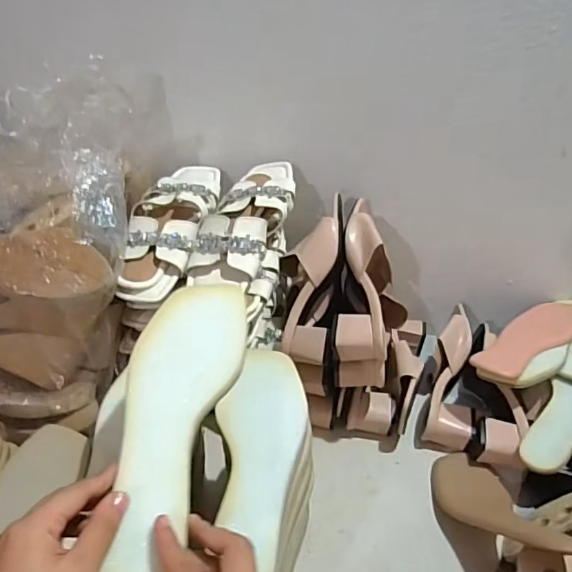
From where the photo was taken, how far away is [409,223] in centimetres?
78.9

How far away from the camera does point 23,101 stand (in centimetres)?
57.9

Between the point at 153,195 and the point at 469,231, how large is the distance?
466mm

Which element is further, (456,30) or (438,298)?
(438,298)

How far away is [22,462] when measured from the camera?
0.49 m

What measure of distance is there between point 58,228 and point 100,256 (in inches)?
1.98

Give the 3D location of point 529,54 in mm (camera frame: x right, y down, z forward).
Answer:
(285, -271, 627)

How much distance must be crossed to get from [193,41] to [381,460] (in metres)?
0.62

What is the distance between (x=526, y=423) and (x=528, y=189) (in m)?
0.32

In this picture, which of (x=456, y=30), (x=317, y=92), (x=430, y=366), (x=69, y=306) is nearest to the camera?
(x=69, y=306)

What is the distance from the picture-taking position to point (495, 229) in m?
0.77

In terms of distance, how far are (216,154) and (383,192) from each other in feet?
0.83

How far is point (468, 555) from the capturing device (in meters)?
0.58

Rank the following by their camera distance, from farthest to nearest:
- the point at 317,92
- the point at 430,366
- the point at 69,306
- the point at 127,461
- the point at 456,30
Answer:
the point at 430,366, the point at 317,92, the point at 456,30, the point at 69,306, the point at 127,461

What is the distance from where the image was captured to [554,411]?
2.139 ft

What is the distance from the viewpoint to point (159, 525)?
11.40 inches

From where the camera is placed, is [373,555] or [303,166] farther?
[303,166]

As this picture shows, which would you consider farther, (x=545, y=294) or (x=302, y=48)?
(x=545, y=294)

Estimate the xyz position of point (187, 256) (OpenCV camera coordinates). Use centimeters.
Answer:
(-12.2, -3.6, 62.3)

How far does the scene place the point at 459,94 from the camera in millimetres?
669

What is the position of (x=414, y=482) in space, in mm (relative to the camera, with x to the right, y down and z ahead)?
(167, 256, 655)

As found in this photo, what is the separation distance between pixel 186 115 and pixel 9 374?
41.6cm

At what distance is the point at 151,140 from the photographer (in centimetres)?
71.8
